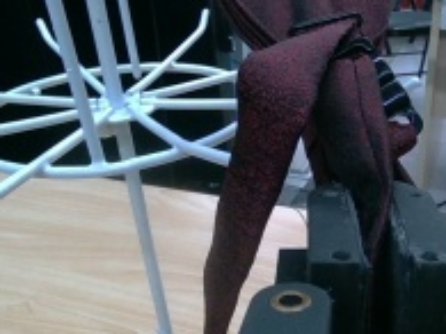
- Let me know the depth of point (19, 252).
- roughly 0.481 m
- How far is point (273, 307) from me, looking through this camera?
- roughly 0.069 m
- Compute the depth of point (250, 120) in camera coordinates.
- roughly 0.093 m
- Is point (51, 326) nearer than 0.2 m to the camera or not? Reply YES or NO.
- NO
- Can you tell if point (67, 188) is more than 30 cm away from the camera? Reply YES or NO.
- YES
